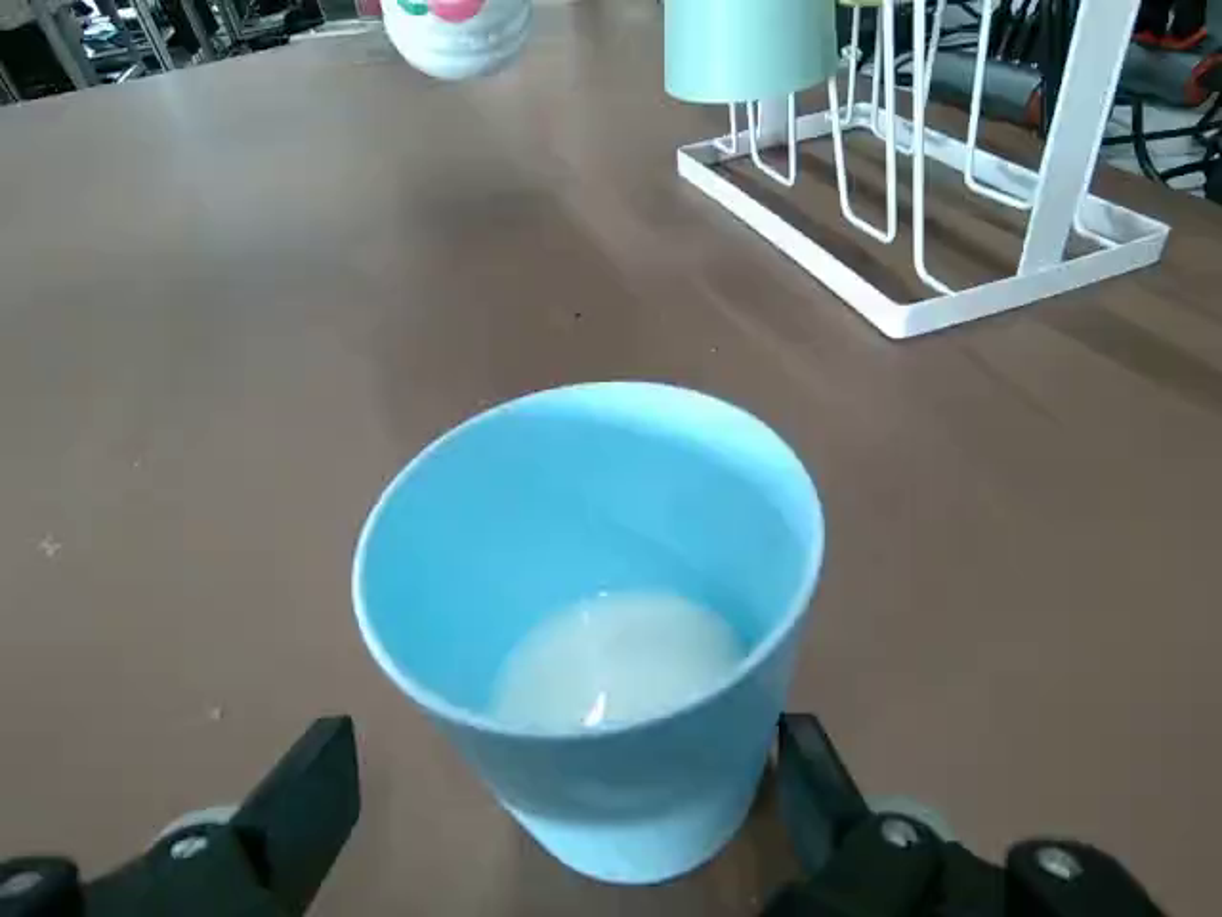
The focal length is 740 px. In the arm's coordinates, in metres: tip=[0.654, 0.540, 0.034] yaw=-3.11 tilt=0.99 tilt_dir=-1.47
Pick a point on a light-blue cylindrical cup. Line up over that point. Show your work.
Light-blue cylindrical cup: at (569, 495)
Going straight down, the gripper lands at: (572, 720)
Gap right in the picture ~ 0.003 m
Gap up in the picture ~ 0.035 m
Picture right, in the arm's axes = (cos(yaw), sin(yaw)) = (cos(-3.11), sin(-3.11)) = (-1.000, -0.032)
Picture up, in the arm's axes = (-sin(yaw), cos(yaw)) = (0.032, -1.000)
Move = gap right * picture right + gap up * picture up = 0.003 * (-1.000, -0.032) + 0.035 * (0.032, -1.000) = (-0.002, -0.035) m
New position = tip + move = (0.654, 0.540) + (-0.002, -0.035) = (0.652, 0.505) m
Distance to move = sqrt((-0.002)**2 + (-0.035)**2) = 0.035 m
Already lined up (within 0.02 m)? 0.035 >= 0.02, so no
